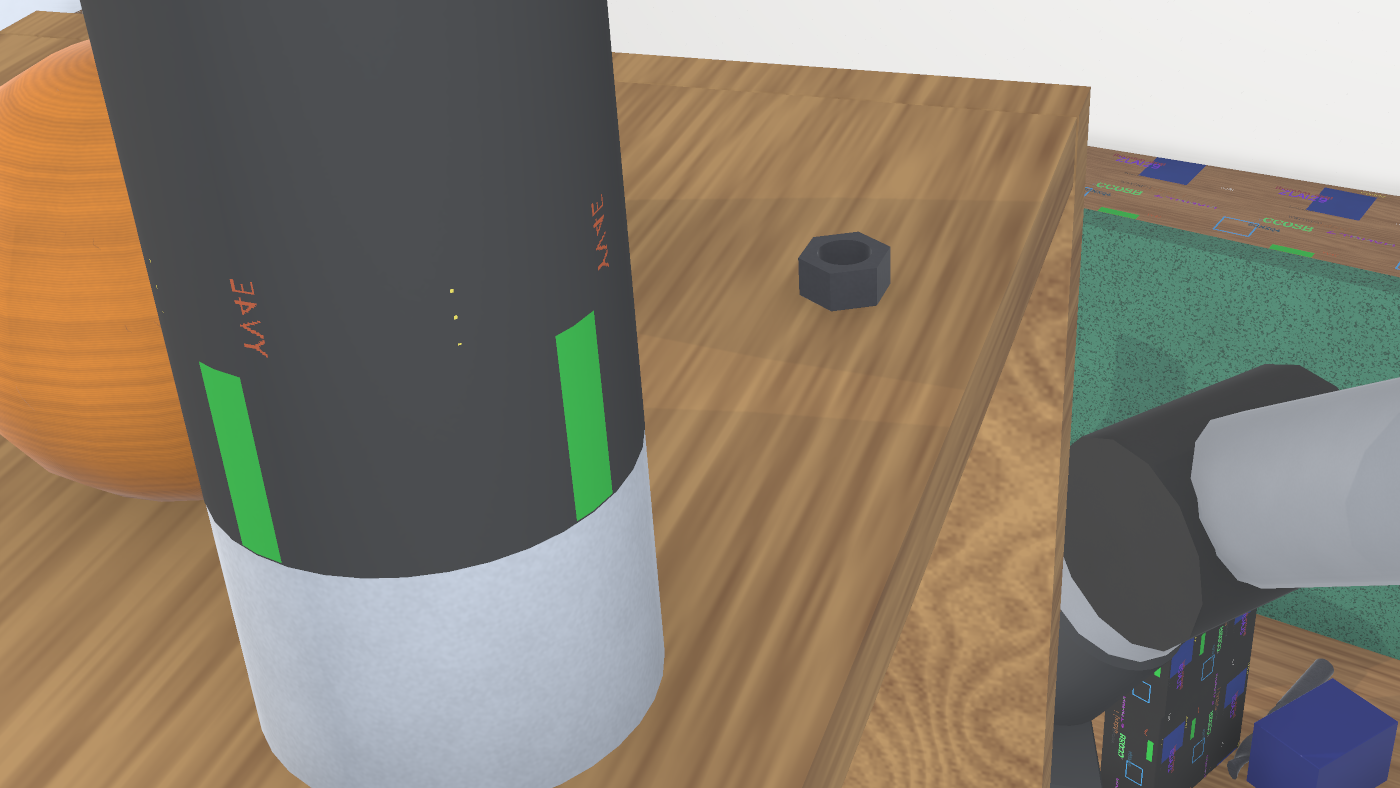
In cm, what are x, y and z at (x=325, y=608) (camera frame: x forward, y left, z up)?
(22.6, 4.7, -2.7)

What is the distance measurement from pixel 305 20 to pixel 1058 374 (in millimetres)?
310

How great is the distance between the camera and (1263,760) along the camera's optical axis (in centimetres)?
102.9

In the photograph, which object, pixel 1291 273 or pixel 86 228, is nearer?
pixel 86 228

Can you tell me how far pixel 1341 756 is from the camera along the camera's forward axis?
99.9 cm

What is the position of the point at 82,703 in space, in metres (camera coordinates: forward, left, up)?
(0.267, 0.091, -0.046)

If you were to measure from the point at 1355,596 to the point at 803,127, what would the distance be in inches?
32.18

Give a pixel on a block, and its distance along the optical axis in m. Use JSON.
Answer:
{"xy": [1322, 742], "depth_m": 1.008}

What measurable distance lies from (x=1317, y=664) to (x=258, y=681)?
978 mm

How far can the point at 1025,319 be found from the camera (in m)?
0.457

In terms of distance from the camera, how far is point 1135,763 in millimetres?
1015

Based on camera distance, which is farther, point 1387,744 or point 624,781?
point 1387,744

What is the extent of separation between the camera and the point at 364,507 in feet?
0.709

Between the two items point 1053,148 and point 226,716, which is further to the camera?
point 1053,148

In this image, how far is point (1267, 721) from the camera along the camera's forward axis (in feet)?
3.361

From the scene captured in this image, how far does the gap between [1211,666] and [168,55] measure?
90.0cm

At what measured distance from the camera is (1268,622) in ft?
3.830

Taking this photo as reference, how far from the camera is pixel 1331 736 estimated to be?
1.011m
